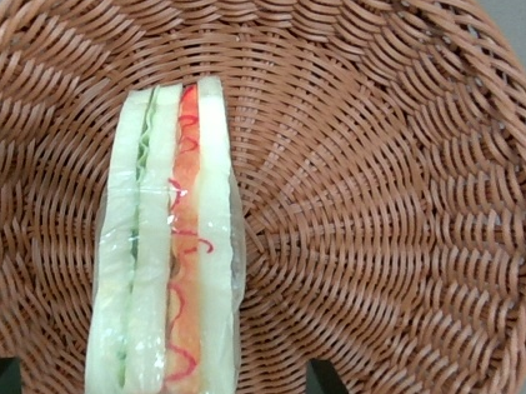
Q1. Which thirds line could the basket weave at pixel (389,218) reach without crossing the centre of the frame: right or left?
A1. Right

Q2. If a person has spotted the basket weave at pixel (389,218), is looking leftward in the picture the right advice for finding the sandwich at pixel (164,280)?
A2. Yes

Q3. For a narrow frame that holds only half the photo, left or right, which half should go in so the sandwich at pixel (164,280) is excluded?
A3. Right

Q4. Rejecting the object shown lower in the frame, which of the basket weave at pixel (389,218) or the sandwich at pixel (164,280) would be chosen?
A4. The basket weave

